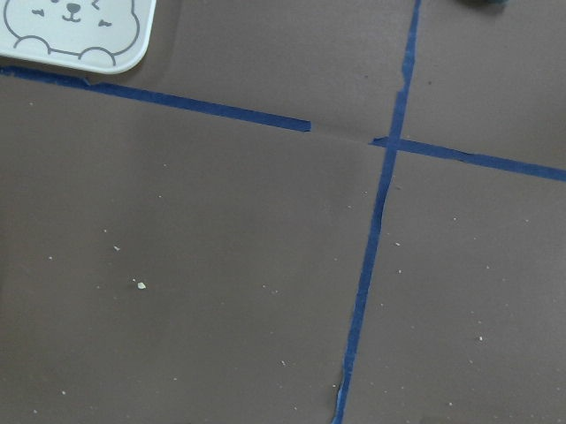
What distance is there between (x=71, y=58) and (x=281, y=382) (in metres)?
0.332

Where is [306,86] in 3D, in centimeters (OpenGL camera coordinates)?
(1.9, 10.8, -35.4)

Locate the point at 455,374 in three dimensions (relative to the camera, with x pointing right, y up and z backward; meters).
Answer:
(0.149, -0.142, -0.355)

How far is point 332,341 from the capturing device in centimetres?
35.4

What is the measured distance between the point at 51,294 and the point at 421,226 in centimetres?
32.5

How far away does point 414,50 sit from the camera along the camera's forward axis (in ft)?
1.165

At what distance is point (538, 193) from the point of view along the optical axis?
1.167 ft

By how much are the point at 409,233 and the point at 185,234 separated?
7.66 inches

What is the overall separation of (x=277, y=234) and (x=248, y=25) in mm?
183

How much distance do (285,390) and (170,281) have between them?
0.451 ft

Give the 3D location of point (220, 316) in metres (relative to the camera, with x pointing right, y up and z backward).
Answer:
(-0.055, -0.092, -0.354)

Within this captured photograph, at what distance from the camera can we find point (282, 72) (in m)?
0.354

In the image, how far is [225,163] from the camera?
354 mm

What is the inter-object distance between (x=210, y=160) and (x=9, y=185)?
0.175 m

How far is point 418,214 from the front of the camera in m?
0.355

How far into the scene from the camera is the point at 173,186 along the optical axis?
35.4 centimetres

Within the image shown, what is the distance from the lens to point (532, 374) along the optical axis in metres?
0.355

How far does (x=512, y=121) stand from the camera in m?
0.356
